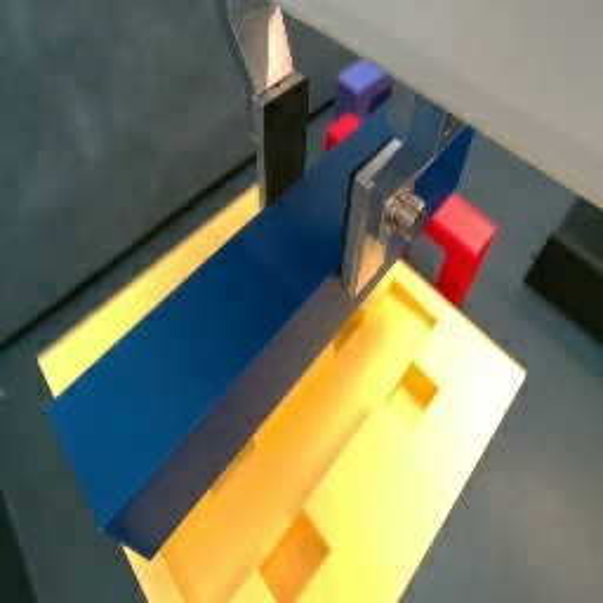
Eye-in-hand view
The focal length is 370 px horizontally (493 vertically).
Q: is the spot at 422,135 behind the board at pixel 413,462 depth-wise
A: no
Q: Where along the depth axis is the spot at 293,305, counting from the camera?
A: 12.4 centimeters
Q: Could you estimate how far the spot at 392,382 is from the camera?
A: 24.8 centimeters
Q: For this image, determine the depth of the spot at 81,441.
A: 10.3 centimeters
Q: please estimate depth for the spot at 243,55
A: 11.9 centimeters
Q: Which is farther away in this picture, the spot at 399,472 or the spot at 20,418?
A: the spot at 20,418
